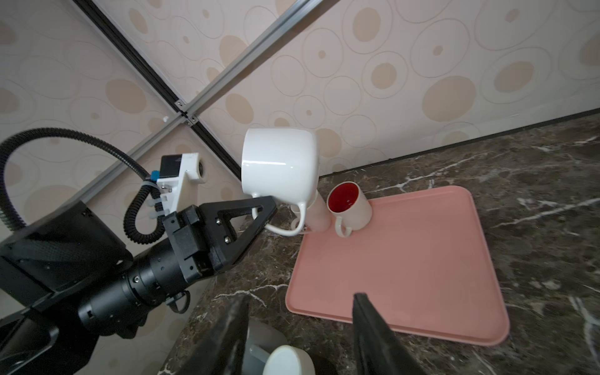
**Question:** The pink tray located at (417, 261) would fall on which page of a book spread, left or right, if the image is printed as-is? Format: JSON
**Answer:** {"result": "right"}

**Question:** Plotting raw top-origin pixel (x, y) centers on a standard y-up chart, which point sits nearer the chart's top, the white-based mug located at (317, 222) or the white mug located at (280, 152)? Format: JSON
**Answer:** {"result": "the white-based mug"}

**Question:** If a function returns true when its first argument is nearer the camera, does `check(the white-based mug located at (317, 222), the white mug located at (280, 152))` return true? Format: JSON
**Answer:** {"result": "no"}

